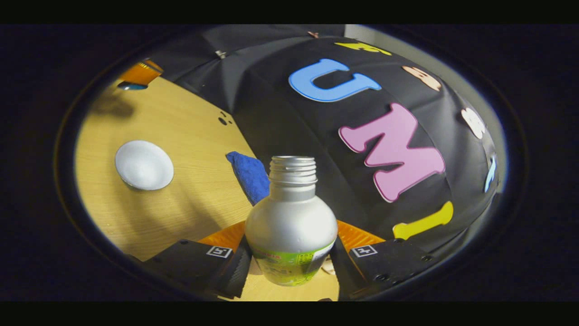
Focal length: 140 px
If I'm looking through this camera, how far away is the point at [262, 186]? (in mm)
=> 382 millimetres
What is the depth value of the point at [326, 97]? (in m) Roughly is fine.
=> 0.39 metres
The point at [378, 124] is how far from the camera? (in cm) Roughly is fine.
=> 35 centimetres
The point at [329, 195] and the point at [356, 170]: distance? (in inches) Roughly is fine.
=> 5 inches
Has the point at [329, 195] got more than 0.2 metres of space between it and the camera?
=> Yes
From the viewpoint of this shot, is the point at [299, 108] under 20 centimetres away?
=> No
